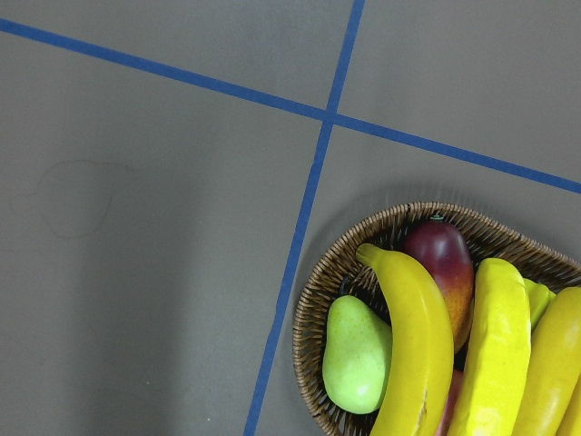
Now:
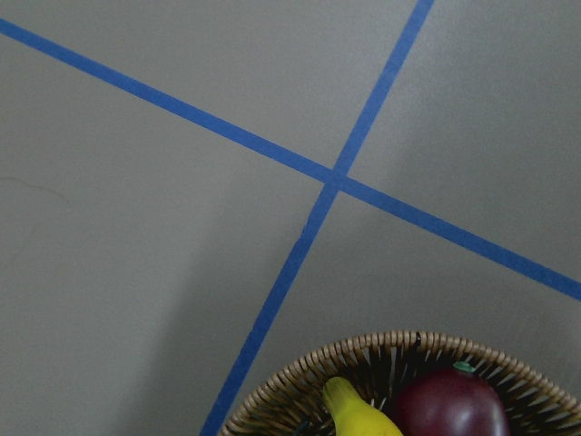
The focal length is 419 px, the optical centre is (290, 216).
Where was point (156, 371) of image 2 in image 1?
[235, 276]
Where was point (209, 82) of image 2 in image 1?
[220, 58]
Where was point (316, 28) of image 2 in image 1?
[292, 4]
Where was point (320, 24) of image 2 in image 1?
[295, 0]
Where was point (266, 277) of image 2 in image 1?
[296, 194]
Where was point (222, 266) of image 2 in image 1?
[264, 194]
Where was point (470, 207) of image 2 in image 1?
[420, 118]
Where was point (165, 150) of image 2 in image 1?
[199, 117]
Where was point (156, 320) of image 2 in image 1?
[225, 242]
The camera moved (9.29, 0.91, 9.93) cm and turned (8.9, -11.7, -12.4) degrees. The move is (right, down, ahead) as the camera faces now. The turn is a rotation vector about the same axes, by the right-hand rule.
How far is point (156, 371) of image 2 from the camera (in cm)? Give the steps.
In image 1: (235, 276)
Lens distortion: small
Without the rotation = (235, 276) rotated by (-8.9, 11.7, 12.4) degrees = (301, 339)
Disparity in x = 301 - 156 = 145 px
Pixels from centre = 301 - 290 = 11 px
Depth = (focal length * move right - pixels from centre * move ahead) / disparity = (419 * 9.29 - 11 * 9.93) / 145 = (3892.51 - 109.23) / 145 = 3783.28 / 145 = 26.1 cm
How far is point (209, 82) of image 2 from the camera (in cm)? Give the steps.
In image 1: (220, 58)
Lens distortion: small
Without the rotation = (220, 58) rotated by (-8.9, 11.7, 12.4) degrees = (334, 128)
Disparity in x = 334 - 209 = 125 px
Pixels from centre = 334 - 290 = 44 px
Depth = (focal length * move right - pixels from centre * move ahead) / disparity = (419 * 9.29 - 44 * 9.93) / 125 = (3892.51 - 436.92) / 125 = 3455.59 / 125 = 27.6 cm
